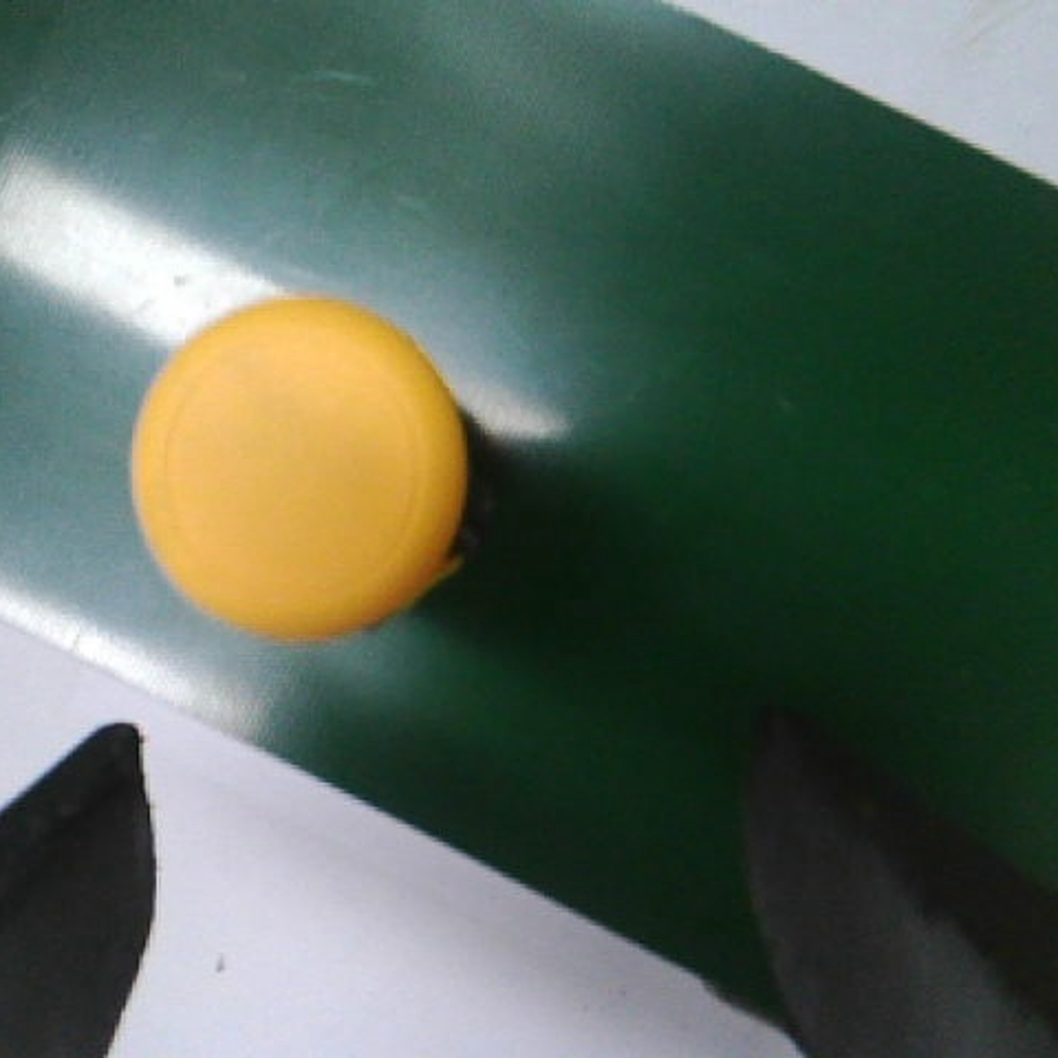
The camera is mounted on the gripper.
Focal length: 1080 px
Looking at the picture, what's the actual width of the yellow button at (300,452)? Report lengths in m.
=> It's about 0.035 m across.
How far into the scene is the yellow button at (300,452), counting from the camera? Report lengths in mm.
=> Estimated at 109 mm.
